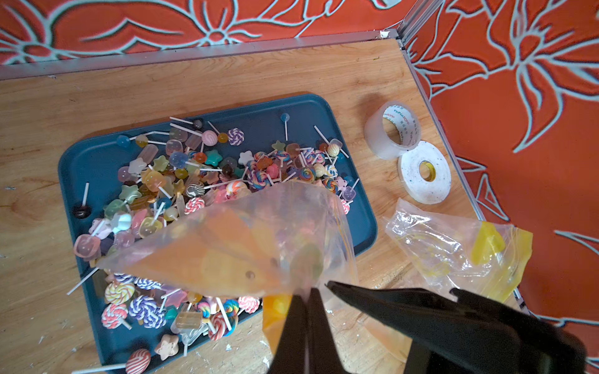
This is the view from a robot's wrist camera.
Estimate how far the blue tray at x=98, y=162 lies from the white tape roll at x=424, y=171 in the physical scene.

roughly 533 millimeters

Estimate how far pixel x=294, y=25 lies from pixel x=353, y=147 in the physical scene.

roughly 250 millimeters

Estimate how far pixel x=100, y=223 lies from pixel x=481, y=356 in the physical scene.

roughly 357 millimeters

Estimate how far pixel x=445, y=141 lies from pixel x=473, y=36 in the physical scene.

roughly 205 millimeters

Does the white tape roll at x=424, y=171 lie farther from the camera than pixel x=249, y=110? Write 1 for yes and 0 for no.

1

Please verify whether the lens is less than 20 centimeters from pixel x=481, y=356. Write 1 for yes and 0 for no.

1

